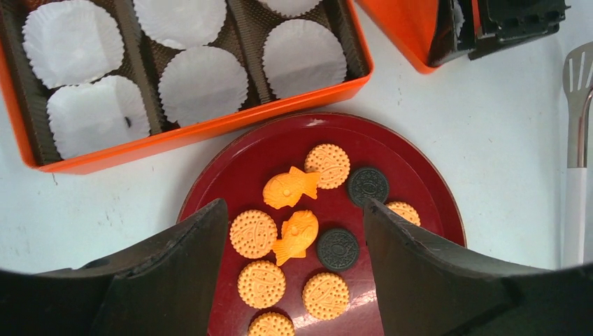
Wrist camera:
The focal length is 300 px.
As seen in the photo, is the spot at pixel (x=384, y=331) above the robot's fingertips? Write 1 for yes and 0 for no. 0.
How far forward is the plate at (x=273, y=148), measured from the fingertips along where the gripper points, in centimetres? Estimated 14 cm.
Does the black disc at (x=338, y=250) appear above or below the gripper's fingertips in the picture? In the picture, the black disc at (x=338, y=250) is below the gripper's fingertips.
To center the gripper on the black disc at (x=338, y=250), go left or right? Confirmed: right.
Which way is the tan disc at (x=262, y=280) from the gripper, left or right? Left for the tan disc at (x=262, y=280).
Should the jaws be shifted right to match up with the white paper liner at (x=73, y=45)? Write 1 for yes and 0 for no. 0
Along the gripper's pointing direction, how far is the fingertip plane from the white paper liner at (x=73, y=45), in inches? The white paper liner at (x=73, y=45) is 8 in ahead.
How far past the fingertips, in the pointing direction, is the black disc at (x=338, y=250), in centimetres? 5 cm more.
